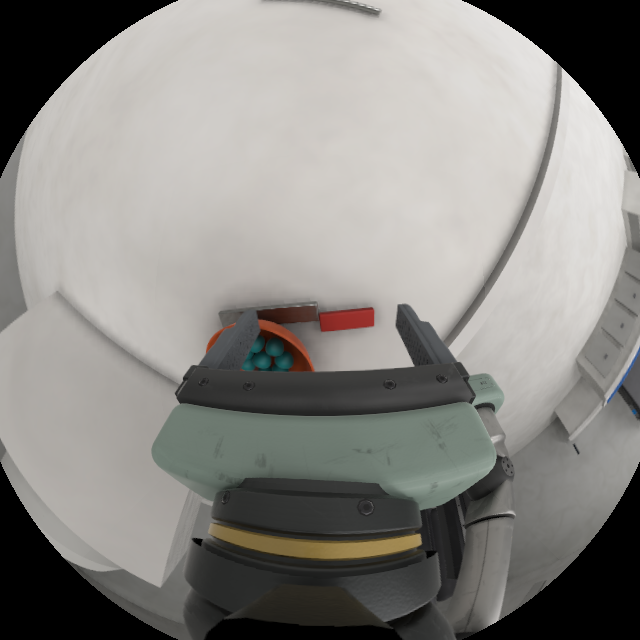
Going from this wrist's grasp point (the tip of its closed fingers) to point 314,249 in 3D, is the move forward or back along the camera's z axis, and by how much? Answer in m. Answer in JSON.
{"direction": "forward", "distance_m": 0.035}

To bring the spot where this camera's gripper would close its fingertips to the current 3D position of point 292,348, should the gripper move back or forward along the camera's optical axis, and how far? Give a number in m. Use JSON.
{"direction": "forward", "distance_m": 0.079}

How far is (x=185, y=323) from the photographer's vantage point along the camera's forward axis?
250 millimetres

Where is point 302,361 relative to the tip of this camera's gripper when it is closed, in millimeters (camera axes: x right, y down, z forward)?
(-26, 51, 83)

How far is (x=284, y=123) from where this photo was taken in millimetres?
136

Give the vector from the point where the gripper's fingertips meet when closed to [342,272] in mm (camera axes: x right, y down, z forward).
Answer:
(18, -46, 45)

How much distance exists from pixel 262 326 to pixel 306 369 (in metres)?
0.08

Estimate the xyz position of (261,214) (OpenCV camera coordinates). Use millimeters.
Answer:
(-57, -103, 183)

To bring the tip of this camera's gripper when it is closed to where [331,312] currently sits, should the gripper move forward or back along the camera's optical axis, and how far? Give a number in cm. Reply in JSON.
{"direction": "forward", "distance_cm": 6.0}

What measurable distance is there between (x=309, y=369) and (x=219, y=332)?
10.4cm

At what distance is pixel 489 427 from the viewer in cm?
30.3

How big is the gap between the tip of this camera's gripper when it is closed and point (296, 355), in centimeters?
10.0

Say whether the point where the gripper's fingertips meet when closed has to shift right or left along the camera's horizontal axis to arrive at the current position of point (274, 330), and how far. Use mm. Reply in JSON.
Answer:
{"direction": "left", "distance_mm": 47}

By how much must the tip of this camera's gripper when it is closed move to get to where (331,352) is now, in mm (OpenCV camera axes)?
(9, 42, 94)

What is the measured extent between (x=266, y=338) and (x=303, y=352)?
0.209ft

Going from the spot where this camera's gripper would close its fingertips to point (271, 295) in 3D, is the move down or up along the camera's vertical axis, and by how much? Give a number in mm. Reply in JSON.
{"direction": "up", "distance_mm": 25}

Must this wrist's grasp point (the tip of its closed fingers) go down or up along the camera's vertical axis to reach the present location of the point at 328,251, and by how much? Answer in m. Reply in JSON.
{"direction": "up", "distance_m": 0.065}

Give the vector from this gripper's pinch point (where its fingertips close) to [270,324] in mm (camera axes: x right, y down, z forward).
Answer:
(-54, 6, 42)

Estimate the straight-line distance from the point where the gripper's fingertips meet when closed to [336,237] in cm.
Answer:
8.3

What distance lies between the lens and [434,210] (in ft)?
0.56
